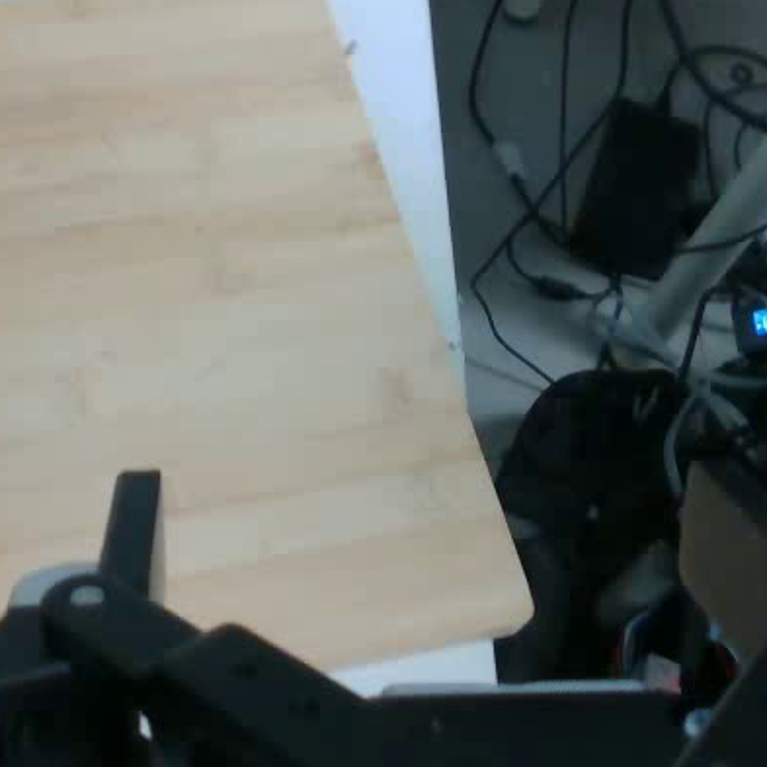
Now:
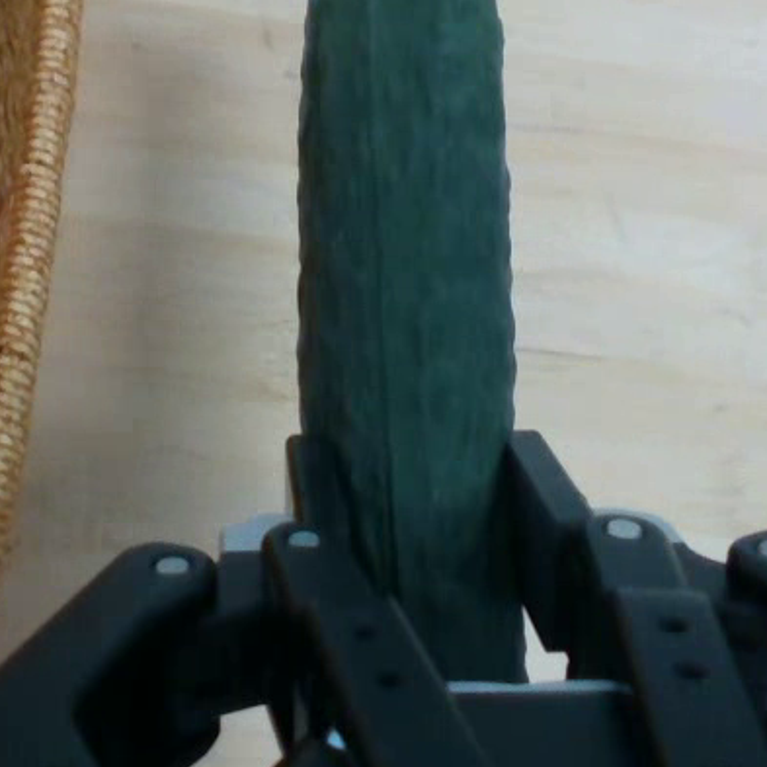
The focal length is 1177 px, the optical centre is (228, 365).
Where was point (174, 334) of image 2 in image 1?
out of view
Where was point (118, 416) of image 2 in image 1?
out of view
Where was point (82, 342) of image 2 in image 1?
out of view
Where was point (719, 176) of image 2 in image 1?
[165, 103]
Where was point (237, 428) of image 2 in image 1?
out of view
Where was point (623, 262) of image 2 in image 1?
[118, 164]
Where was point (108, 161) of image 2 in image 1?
out of view
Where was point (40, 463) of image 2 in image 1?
out of view
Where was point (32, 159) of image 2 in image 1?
out of view
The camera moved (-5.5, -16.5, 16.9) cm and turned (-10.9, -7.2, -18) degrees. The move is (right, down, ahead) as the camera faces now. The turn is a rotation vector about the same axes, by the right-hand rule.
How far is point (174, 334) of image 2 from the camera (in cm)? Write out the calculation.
Match in image 1: out of view, so can't triangulate
Depth by eye ≈ 33.9 cm
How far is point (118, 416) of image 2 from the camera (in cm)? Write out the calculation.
Match in image 1: out of view, so can't triangulate
Depth by eye ≈ 33.1 cm
